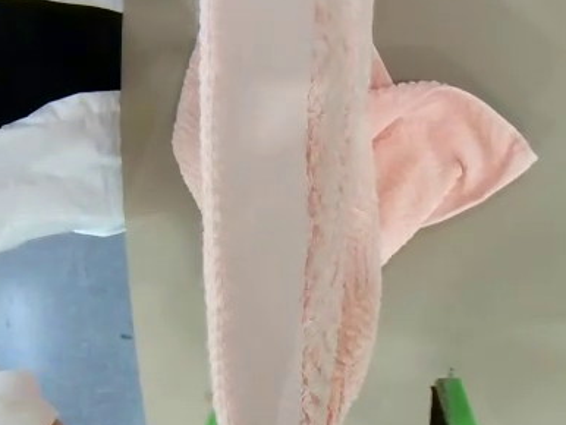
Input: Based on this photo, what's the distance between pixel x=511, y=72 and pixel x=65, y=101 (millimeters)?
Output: approx 429 mm
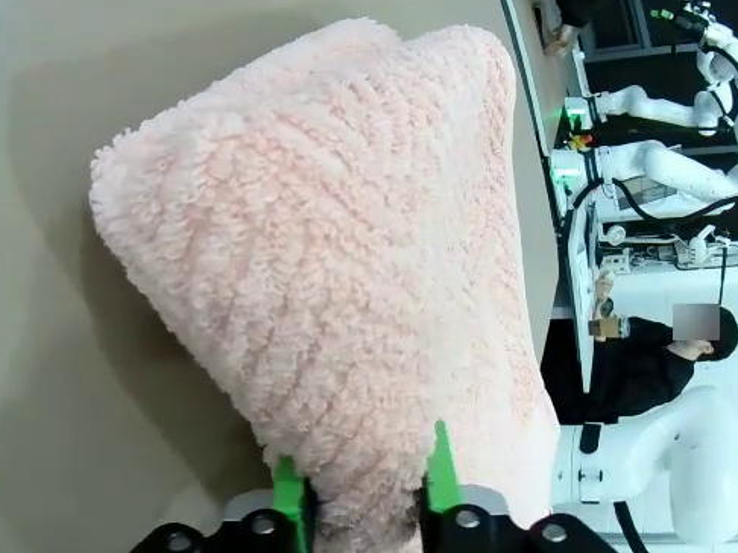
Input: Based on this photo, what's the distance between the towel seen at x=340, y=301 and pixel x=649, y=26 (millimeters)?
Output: approx 4337 mm
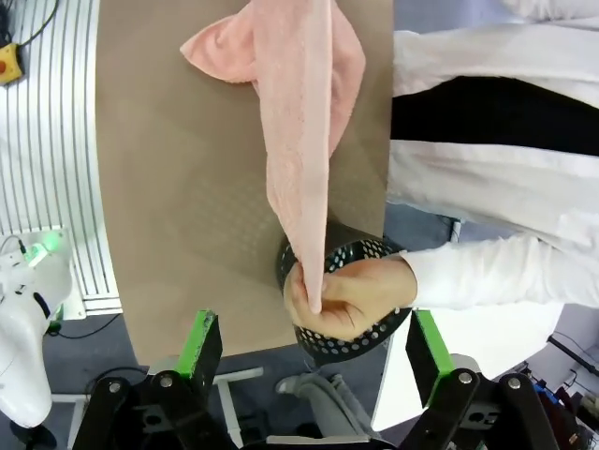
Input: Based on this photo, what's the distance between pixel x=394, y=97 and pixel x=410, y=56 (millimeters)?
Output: approx 100 mm
